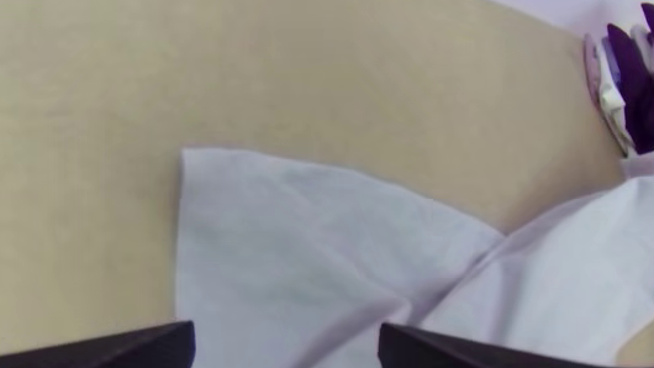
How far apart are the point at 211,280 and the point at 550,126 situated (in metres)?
0.378

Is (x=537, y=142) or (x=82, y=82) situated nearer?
(x=82, y=82)

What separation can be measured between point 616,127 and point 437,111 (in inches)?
13.77

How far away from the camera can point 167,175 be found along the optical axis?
0.699 feet

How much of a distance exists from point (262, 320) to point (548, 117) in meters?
0.367

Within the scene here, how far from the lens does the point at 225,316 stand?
204mm

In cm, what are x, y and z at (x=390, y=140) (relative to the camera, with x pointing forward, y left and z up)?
(29.1, -4.4, 3.0)

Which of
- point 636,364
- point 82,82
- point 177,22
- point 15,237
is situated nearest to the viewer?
point 15,237

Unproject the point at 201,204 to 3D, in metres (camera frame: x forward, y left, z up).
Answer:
(0.217, 0.066, -0.010)

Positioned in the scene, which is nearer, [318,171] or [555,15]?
[318,171]

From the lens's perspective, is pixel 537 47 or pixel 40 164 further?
pixel 537 47

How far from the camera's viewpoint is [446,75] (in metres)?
0.343

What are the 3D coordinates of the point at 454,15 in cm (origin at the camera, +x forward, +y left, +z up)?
(38.2, -12.7, 16.6)

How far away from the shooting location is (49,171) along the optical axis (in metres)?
0.184

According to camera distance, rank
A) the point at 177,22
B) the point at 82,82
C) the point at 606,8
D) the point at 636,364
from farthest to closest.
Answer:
1. the point at 606,8
2. the point at 636,364
3. the point at 177,22
4. the point at 82,82

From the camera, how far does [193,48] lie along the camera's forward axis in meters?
0.242

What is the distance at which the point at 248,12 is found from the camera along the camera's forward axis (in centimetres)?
26.9

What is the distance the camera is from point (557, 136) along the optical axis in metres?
0.410

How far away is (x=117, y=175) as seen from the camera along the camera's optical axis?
0.658ft

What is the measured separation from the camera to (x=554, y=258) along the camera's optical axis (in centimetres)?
32.4

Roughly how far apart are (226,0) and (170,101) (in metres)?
0.089

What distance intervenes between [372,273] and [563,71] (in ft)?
1.332

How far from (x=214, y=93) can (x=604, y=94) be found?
490mm
